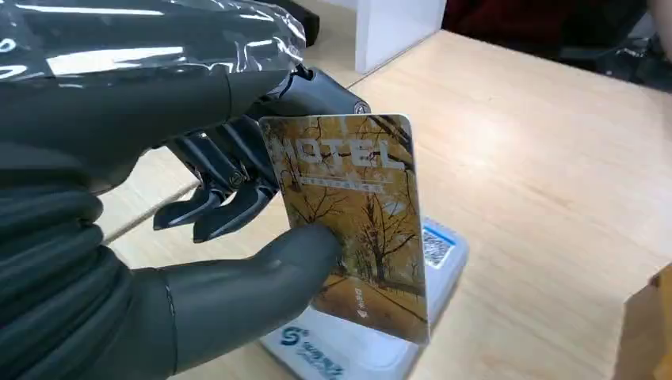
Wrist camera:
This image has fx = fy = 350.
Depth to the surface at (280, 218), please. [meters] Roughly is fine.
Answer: Estimated at 0.26 meters.
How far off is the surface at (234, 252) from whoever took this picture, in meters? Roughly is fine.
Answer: Roughly 0.24 meters.
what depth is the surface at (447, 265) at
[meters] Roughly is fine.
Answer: The depth is 0.21 meters.
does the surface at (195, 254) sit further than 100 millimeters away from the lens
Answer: yes
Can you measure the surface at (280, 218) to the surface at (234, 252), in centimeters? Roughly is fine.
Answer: About 4 centimeters apart.
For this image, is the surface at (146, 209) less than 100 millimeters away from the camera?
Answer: no
